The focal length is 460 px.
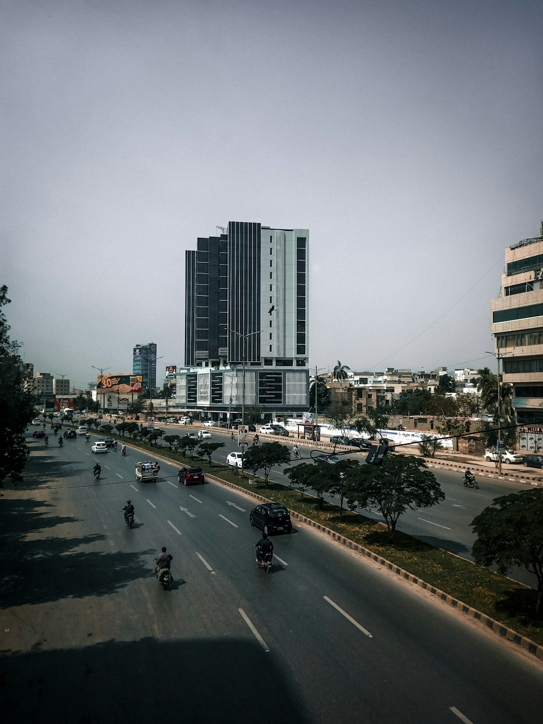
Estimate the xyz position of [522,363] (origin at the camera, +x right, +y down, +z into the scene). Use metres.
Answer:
(31.53, 0.14, 57.50)

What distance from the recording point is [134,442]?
232ft

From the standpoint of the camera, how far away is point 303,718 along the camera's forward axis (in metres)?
9.14

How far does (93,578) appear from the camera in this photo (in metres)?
17.0

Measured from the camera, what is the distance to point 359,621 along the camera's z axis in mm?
13242

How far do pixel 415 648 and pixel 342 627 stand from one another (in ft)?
6.65

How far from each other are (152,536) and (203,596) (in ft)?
27.2

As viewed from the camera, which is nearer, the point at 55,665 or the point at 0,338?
the point at 55,665

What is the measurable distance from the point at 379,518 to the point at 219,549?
10.8 meters

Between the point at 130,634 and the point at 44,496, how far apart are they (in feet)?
79.3

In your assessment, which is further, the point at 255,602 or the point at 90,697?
the point at 255,602

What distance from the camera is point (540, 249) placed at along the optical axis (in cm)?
5650

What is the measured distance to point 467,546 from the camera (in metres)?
21.0

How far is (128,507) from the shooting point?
24.4 meters

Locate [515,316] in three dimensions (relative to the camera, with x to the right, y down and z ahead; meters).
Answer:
(30.93, -5.79, 58.03)

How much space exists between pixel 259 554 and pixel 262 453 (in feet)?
48.1

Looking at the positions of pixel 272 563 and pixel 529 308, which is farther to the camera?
pixel 529 308

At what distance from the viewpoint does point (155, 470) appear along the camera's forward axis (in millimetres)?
39281

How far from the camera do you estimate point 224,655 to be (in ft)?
37.3

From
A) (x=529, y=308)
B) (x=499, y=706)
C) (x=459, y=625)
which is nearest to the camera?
(x=499, y=706)

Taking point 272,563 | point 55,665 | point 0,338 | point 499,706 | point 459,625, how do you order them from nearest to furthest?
point 499,706, point 55,665, point 459,625, point 272,563, point 0,338

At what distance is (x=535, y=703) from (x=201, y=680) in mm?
7189

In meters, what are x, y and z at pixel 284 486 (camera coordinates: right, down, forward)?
(0.98, 9.57, 35.03)
